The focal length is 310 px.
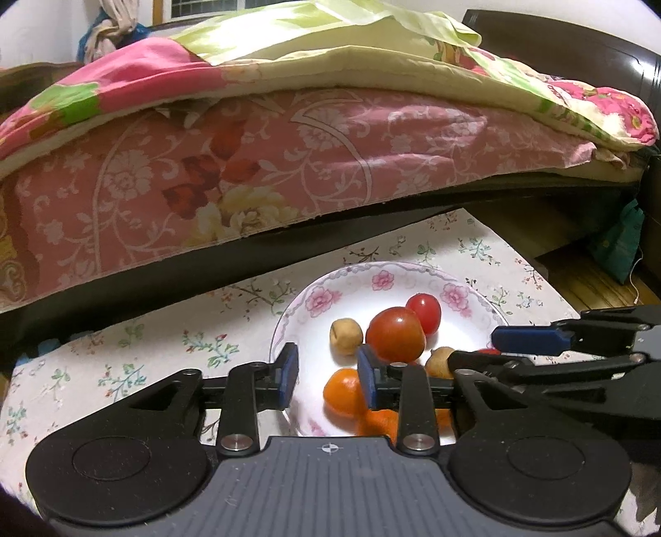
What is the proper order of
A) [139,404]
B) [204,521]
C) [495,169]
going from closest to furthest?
1. [204,521]
2. [139,404]
3. [495,169]

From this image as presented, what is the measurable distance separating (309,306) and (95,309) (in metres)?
0.201

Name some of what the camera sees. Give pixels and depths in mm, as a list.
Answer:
- large tomato (394,333): 198 mm
- floral cloth (144,351): 219 mm
- small red tomato (423,312): 226 mm
- pink floral sheet (288,165): 239 mm

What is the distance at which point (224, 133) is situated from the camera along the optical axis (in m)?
0.210

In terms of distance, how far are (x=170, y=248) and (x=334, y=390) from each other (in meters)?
0.167

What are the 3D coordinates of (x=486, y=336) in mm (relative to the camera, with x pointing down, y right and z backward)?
(45, 125, -224)

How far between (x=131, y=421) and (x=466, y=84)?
1.270 feet

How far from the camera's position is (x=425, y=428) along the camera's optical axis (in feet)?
0.216

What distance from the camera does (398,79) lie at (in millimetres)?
253

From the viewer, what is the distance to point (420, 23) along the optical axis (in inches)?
13.48

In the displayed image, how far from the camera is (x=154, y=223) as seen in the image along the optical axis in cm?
21.4

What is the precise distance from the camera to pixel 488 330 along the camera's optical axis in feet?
0.735

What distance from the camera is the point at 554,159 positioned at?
1.178 feet

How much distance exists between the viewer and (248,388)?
0.088 m

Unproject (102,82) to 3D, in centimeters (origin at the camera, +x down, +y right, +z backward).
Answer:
(-15.4, -17.7, -15.3)

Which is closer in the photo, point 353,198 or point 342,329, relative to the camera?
point 342,329

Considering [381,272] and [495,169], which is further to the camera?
[495,169]

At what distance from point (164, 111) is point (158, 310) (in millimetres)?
168
